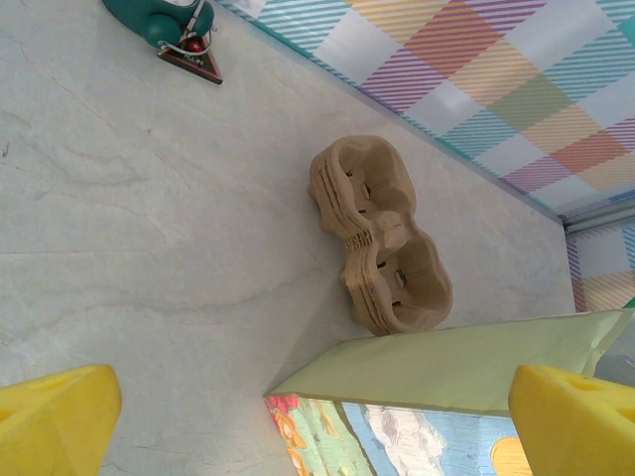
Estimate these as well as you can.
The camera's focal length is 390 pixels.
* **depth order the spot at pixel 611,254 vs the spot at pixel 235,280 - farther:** the spot at pixel 611,254
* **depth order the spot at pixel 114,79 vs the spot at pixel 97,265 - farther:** the spot at pixel 114,79
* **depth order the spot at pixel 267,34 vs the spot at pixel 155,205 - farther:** the spot at pixel 267,34
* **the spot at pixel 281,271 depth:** 16.1 in
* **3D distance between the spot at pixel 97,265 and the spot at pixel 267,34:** 14.4 in
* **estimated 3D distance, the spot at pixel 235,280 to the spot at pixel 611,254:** 31.5 in
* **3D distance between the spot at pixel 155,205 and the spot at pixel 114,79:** 5.1 in
